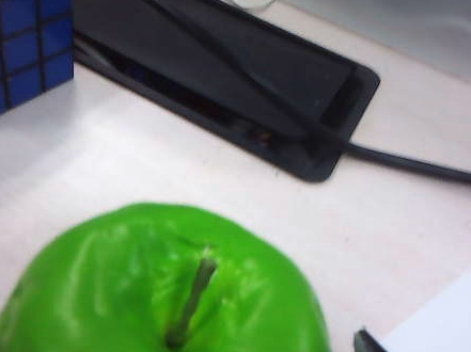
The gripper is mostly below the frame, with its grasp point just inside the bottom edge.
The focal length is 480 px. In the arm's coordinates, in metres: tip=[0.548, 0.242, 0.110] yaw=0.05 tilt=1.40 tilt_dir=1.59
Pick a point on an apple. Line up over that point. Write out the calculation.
Apple: at (160, 315)
Where the gripper would land: (163, 336)
Gap right in the picture ≈ -0.002 m
Gap up in the picture ≈ 0.004 m
Picture right, in the arm's axes = (cos(yaw), sin(yaw)) = (cos(0.05), sin(0.05)) = (0.999, 0.050)
Picture up, in the arm's axes = (-sin(yaw), cos(yaw)) = (-0.050, 0.999)
Move = gap right × picture right + gap up × picture up = -0.002 × (0.999, 0.050) + 0.004 × (-0.050, 0.999) = (-0.002, 0.004) m
Goal = tip + move = (0.548, 0.242) + (-0.002, 0.004) = (0.546, 0.246) m
Distance to move = √((-0.002)² + 0.004²) = 0.004 m
Lined up before the move (within 0.02 m)? 0.004 < 0.02, so yes
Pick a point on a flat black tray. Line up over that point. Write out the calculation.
Flat black tray: at (225, 80)
Where the gripper would land: (163, 336)
Gap right in the picture ≈ 0.022 m
Gap up in the picture ≈ 0.166 m
Picture right, in the arm's axes = (cos(yaw), sin(yaw)) = (cos(0.05), sin(0.05)) = (0.999, 0.050)
Picture up, in the arm's axes = (-sin(yaw), cos(yaw)) = (-0.050, 0.999)
Move = gap right × picture right + gap up × picture up = 0.022 × (0.999, 0.050) + 0.166 × (-0.050, 0.999) = (0.014, 0.167) m
Goal = tip + move = (0.548, 0.242) + (0.014, 0.167) = (0.562, 0.409) m
Distance to move = √(0.014² + 0.167²) = 0.168 m
Lined up before the move (within 0.02 m)? 0.168 ≥ 0.02, so no
